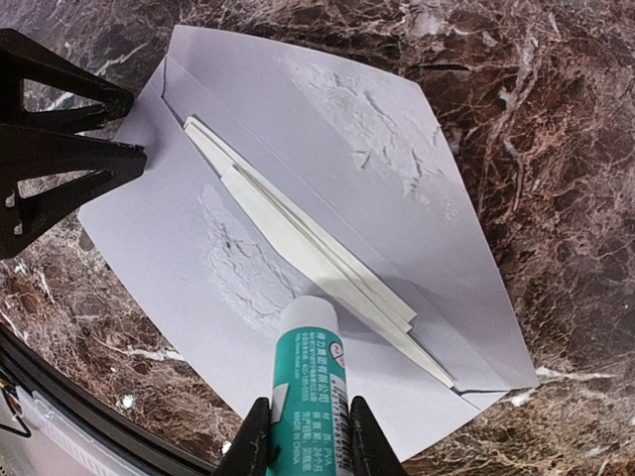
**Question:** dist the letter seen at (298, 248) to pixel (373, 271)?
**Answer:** The segment joining the letter seen at (298, 248) and pixel (373, 271) has a length of 30 millimeters.

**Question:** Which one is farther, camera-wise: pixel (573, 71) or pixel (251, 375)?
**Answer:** From the camera's viewpoint, the farther of pixel (573, 71) and pixel (251, 375) is pixel (251, 375).

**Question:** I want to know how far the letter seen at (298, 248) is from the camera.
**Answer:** The letter seen at (298, 248) has a depth from the camera of 133 millimeters.

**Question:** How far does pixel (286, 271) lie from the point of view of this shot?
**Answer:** The camera sees pixel (286, 271) at a depth of 136 millimeters.

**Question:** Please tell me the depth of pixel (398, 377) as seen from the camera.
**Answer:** From the lens, pixel (398, 377) is about 129 millimeters away.

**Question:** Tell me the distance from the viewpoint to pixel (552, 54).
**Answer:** Looking through the camera, pixel (552, 54) is about 92 millimeters away.

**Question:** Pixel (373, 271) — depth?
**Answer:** By my estimate, pixel (373, 271) is 126 millimeters from the camera.

